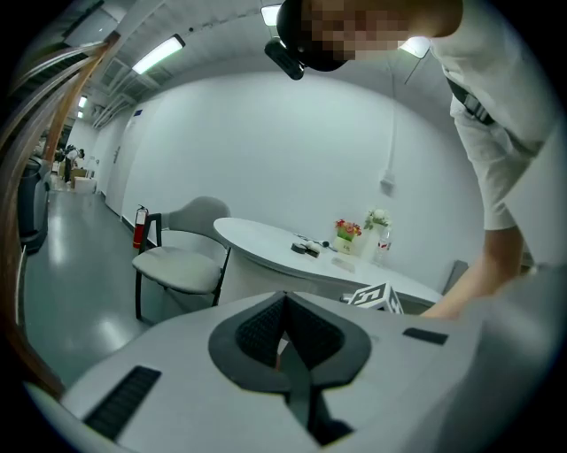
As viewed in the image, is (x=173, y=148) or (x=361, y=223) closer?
(x=361, y=223)

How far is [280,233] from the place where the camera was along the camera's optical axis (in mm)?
691

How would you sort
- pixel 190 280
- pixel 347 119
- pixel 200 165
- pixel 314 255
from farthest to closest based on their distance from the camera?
pixel 200 165 → pixel 347 119 → pixel 190 280 → pixel 314 255

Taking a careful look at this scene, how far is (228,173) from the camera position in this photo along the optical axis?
95.5cm

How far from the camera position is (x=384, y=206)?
787mm

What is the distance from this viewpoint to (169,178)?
1.066m

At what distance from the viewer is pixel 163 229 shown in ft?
2.180

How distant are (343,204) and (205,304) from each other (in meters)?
1.250

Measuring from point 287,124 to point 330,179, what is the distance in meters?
0.543

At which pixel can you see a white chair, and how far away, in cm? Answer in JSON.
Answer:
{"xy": [181, 265], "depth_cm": 58.3}

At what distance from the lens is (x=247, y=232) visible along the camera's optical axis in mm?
462

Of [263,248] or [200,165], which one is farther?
[200,165]

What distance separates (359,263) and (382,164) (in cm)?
74.1

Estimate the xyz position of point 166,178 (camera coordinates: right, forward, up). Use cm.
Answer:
(-118.1, 107.4, 48.5)

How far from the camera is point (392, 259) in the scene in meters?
0.788

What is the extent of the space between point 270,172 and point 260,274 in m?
0.749

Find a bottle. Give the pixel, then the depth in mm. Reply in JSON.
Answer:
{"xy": [382, 236], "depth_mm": 653}

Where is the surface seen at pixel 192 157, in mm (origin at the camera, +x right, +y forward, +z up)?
(-822, 1014, 622)

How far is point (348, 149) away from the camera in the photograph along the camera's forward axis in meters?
0.811
